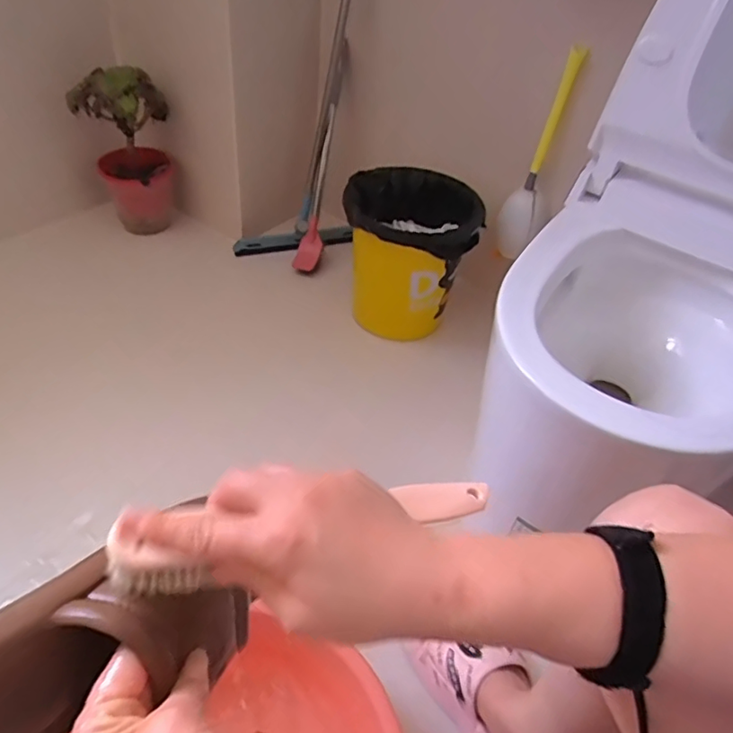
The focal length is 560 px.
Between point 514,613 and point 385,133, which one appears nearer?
point 514,613

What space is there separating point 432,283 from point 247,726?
80.6 centimetres

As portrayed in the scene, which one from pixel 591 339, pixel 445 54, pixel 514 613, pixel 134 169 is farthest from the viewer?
pixel 134 169

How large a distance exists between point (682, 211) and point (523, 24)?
550 millimetres

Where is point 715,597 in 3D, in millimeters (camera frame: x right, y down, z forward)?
(168, 112, 270)

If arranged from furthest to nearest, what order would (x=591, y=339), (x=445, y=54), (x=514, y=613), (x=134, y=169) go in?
(x=134, y=169)
(x=445, y=54)
(x=591, y=339)
(x=514, y=613)

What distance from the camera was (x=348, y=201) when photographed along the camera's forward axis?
1.105 m

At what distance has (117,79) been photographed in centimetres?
124.0

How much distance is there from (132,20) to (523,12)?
2.758 feet

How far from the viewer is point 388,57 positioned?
1.388 meters

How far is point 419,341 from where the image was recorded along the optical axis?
123.3 cm

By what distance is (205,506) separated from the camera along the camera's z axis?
317 mm

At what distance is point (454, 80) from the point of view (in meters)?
1.323

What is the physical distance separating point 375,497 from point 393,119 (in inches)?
54.80

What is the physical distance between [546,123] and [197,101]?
815 mm

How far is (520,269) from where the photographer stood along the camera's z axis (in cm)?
77.5

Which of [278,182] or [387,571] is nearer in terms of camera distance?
[387,571]

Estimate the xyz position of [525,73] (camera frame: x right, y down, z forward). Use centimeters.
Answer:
(33.8, -62.6, 119.6)

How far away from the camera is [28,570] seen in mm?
803

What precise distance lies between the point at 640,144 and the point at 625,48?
28.1 cm

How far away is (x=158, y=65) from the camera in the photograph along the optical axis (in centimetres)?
130.2

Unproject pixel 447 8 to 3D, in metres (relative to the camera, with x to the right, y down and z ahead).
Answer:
(0.176, -0.773, 1.211)

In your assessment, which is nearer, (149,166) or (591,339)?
(591,339)
